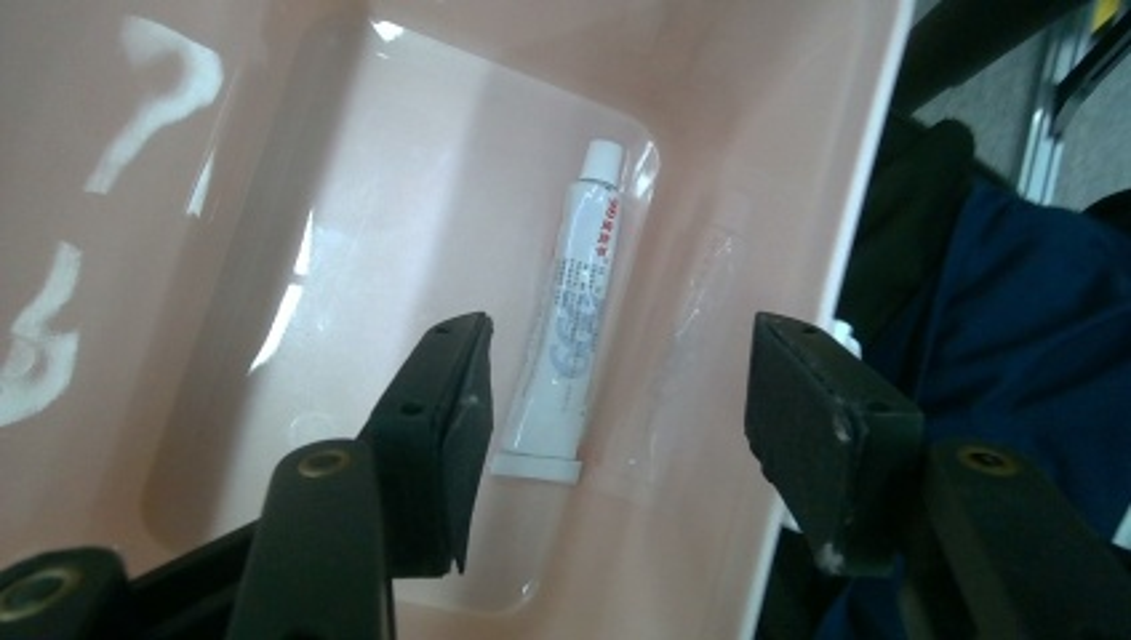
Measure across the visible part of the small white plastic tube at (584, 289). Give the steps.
Physical size ≈ 13.2 cm
Opposite edges: (533, 475), (623, 152)
Size in pixels = sqrt((623 - 533)^2 + (475 - 152)^2) = 335 px
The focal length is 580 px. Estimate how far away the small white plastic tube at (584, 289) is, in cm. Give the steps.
Depth = focal length * physical size / size in pixels = 580 * 13.2 / 335 = 22.9 cm
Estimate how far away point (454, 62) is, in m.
0.22
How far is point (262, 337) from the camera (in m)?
0.20
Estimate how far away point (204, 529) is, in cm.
19.9
